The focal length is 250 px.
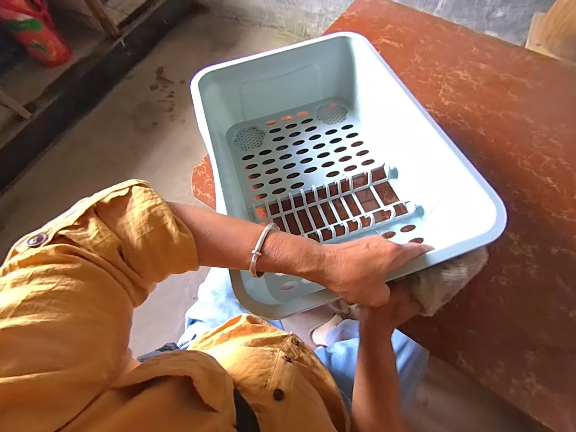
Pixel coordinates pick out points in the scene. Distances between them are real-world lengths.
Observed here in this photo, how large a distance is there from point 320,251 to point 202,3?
7.462ft

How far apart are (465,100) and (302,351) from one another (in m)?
0.64

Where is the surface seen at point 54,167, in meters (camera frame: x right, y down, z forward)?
(-1.094, -0.227, 1.169)

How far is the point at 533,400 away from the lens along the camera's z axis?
0.35 meters

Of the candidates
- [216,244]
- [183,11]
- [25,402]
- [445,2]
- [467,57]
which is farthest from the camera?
[183,11]

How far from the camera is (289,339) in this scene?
413mm

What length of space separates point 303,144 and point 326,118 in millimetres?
87

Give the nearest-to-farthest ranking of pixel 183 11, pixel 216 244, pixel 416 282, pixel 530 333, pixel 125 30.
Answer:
pixel 216 244 → pixel 416 282 → pixel 530 333 → pixel 125 30 → pixel 183 11

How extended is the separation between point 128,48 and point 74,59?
0.29 metres

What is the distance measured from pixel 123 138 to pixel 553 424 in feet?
5.50

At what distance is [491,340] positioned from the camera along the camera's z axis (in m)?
0.38

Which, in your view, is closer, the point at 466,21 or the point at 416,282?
the point at 416,282

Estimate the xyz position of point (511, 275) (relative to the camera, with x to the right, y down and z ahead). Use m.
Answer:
(0.374, 0.100, 0.411)

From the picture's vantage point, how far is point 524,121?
0.55 metres

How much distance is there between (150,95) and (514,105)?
164.8 cm

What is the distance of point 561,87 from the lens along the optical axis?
1.888ft

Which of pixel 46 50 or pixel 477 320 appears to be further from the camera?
pixel 46 50

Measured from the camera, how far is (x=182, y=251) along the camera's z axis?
22.3cm

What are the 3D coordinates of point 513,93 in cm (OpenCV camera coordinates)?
(52.8, -28.6, 57.7)

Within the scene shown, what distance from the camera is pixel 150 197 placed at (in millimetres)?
224

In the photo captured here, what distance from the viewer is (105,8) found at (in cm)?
137.8

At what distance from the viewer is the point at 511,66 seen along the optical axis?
0.61 metres

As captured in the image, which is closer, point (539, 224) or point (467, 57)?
point (539, 224)
